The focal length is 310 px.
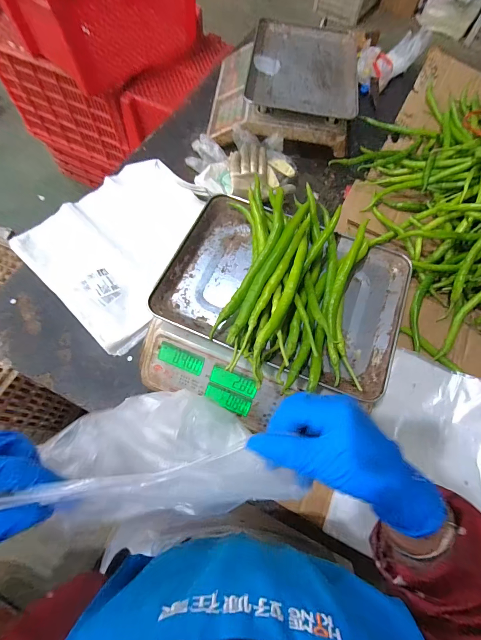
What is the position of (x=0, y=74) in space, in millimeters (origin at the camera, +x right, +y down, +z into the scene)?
(-969, -993, 1261)

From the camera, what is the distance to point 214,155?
2.198 feet

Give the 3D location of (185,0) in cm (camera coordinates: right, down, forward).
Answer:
(-18.3, -107.5, 104.7)

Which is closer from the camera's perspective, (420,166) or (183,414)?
(183,414)

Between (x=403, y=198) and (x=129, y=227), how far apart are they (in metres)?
0.57

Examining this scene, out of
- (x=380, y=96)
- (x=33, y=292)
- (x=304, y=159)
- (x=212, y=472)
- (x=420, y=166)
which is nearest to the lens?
(x=212, y=472)

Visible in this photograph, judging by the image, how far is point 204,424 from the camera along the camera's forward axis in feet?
0.91

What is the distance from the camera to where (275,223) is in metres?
0.43

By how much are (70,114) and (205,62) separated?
1.915ft

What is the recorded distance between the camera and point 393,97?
80.8 cm

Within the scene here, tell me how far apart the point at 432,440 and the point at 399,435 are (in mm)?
50

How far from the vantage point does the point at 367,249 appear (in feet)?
1.48

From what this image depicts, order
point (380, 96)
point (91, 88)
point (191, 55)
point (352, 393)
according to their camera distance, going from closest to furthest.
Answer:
point (352, 393) → point (380, 96) → point (91, 88) → point (191, 55)

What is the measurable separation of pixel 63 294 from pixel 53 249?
106 mm

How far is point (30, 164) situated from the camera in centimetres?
164.8

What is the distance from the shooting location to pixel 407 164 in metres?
0.67

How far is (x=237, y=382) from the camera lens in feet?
1.46

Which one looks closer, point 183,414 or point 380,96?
point 183,414

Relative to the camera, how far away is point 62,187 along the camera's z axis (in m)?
1.68

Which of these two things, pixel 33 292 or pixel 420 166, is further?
pixel 420 166

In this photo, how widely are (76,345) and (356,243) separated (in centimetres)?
46.9

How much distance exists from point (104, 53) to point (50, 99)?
0.39m

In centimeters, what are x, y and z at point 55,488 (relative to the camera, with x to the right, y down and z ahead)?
(-12.3, 11.2, 20.8)
